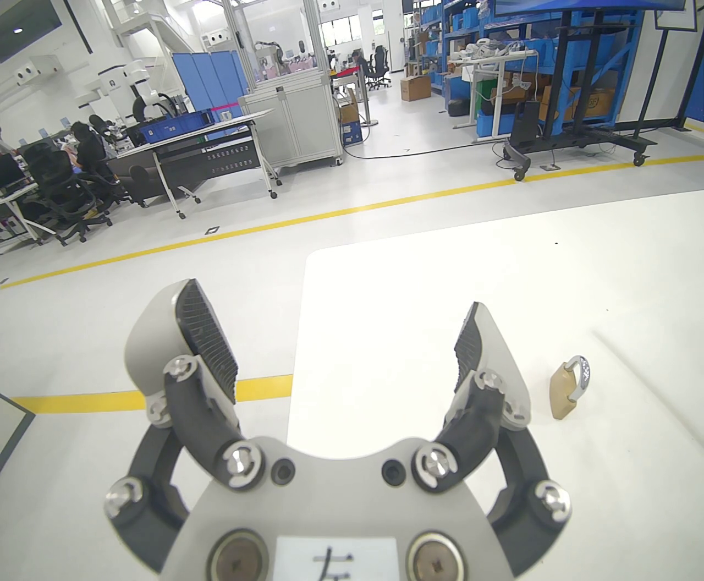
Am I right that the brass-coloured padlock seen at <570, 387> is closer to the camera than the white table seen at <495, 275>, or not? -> Yes.
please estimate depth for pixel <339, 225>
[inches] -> 80.2in.
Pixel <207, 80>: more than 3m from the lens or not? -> Yes.
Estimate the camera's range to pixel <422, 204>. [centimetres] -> 203.2cm.
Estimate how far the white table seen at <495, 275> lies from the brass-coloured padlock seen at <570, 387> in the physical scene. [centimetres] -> 19.3cm.
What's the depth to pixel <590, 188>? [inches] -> 68.5in.
